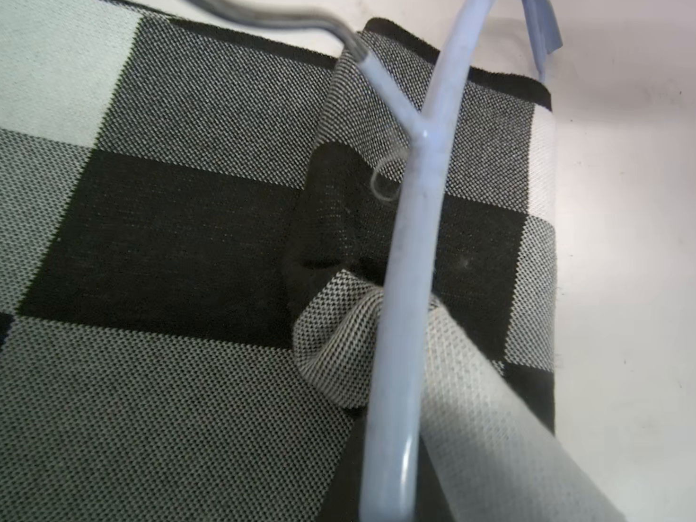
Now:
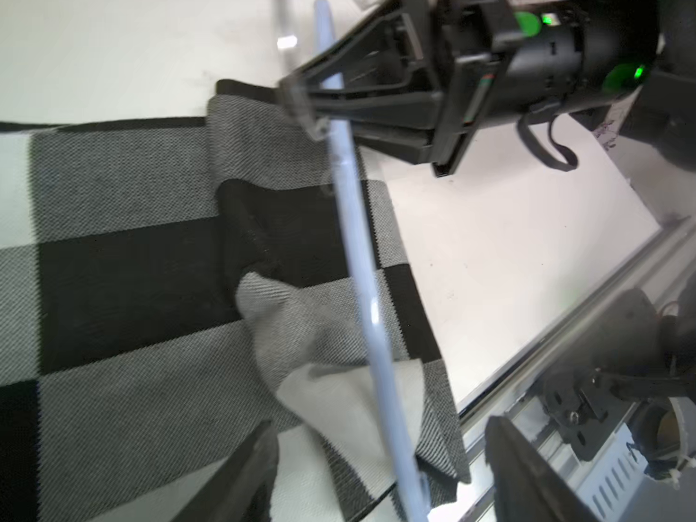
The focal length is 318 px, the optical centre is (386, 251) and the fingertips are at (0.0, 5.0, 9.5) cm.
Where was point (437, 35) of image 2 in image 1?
out of view
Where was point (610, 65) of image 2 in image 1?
out of view
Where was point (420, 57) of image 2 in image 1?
out of view
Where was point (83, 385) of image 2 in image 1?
[55, 348]
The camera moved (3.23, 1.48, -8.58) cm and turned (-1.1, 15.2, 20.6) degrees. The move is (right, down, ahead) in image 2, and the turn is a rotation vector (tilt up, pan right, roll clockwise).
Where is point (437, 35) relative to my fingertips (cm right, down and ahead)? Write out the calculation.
Same point in image 1: out of view, so can't triangulate
Depth ≈ 13.8 cm
Right of the camera ≈ 2.2 cm
Down from the camera ≈ -8.8 cm
Offset = (right, down, depth) − fingertips = (2.2, -8.8, 13.8) − (0.0, 5.0, 9.5) = (2.2, -13.8, 4.3) cm
Between the fingers? no
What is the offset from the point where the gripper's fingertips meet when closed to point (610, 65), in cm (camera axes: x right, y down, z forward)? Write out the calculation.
Same point in image 1: out of view, so can't triangulate
Depth ≈ 15.8 cm
Right of the camera ≈ 11.2 cm
Down from the camera ≈ -8.7 cm
Offset = (right, down, depth) − fingertips = (11.2, -8.7, 15.8) − (0.0, 5.0, 9.5) = (11.2, -13.7, 6.3) cm
Between the fingers? no
